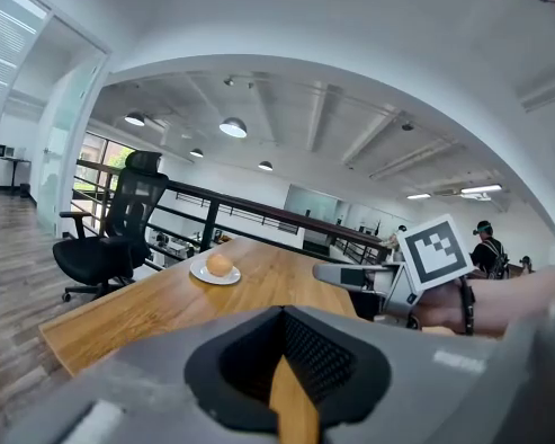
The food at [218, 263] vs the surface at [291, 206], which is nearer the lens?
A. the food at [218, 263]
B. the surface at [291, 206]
A. the food at [218, 263]
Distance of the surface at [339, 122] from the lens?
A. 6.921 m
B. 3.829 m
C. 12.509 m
B. 3.829 m
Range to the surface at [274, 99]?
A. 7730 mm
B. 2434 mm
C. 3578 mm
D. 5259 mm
C. 3578 mm
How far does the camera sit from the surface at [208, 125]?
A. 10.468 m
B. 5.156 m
B. 5.156 m
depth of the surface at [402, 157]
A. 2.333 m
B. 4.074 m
B. 4.074 m
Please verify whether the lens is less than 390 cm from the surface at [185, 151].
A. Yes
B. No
B. No
